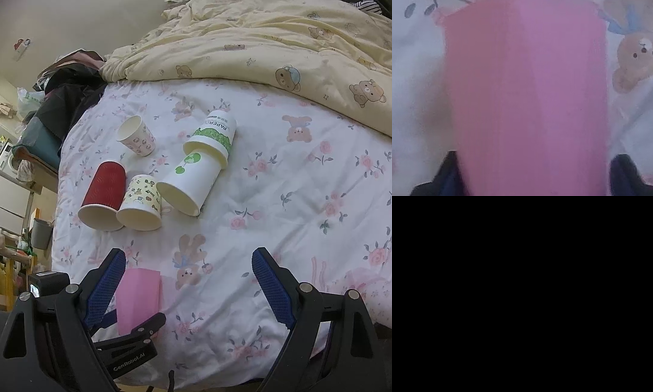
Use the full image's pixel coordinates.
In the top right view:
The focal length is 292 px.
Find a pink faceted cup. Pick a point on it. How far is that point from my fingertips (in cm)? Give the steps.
Where the fingertips would meet: at (536, 160), depth ≈ 13.1 cm
Pink faceted cup: at (531, 122), depth ≈ 8.7 cm
Ahead = object depth − fingertip depth = 8.7 − 13.1 = -4.4 cm
Right of the fingertips ≈ -0.1 cm
Down from the fingertips ≈ -2.3 cm
Total distance = √(ahead² + right² + down²) = √((-4.4)² + (-0.1)² + (-2.3)²) = 5.0 cm
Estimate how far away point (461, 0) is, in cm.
14.9
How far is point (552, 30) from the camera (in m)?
0.092
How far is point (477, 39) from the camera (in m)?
0.094
